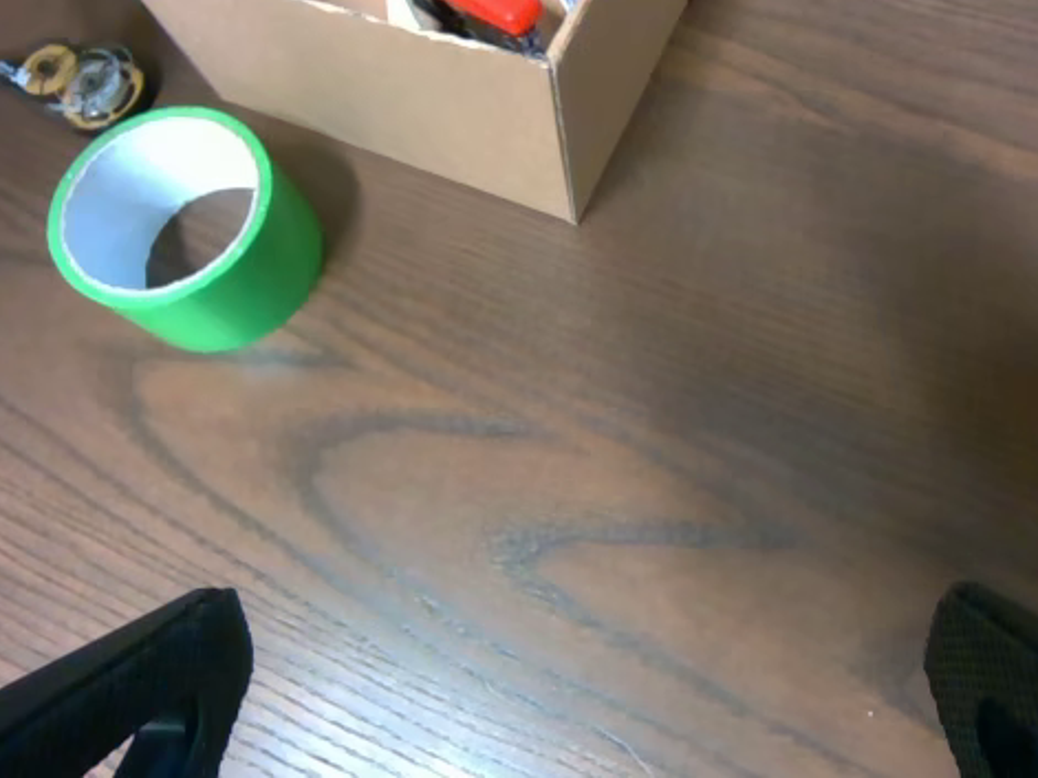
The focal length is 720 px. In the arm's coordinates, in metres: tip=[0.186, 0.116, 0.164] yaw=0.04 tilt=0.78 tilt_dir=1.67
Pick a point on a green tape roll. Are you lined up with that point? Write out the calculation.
Green tape roll: at (181, 153)
Spot straight below the gripper: (617, 638)
Gap right in the picture ≈ -0.182 m
Gap up in the picture ≈ 0.193 m
Picture right, in the arm's axes = (cos(yaw), sin(yaw)) = (cos(0.04), sin(0.04)) = (0.999, 0.040)
Picture up, in the arm's axes = (-sin(yaw), cos(yaw)) = (-0.040, 0.999)
Move = gap right × picture right + gap up × picture up = -0.182 × (0.999, 0.040) + 0.193 × (-0.040, 0.999) = (-0.190, 0.186) m
Goal = tip + move = (0.186, 0.116) + (-0.190, 0.186) = (-0.004, 0.302) m
Length of the move = √((-0.190)² + 0.186²) = 0.266 m
Lined up (within 0.02 m)? 0.266 ≥ 0.02, so no
